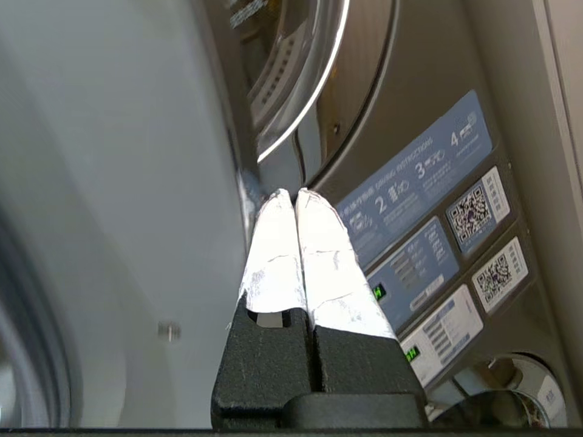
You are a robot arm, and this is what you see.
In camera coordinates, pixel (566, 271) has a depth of 0.737 m.
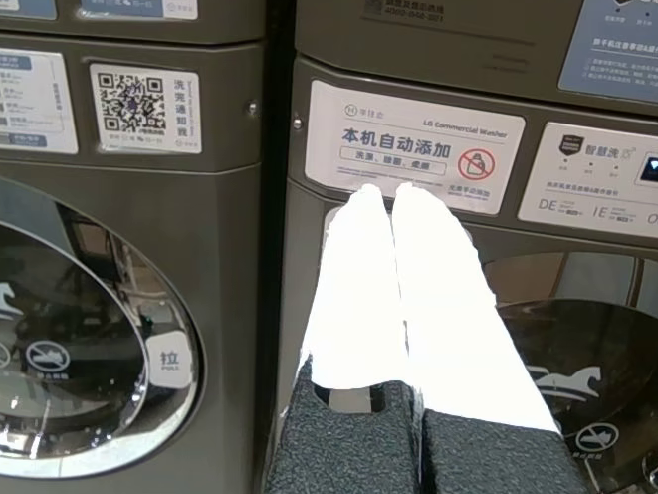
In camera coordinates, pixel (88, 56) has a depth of 0.595 m.
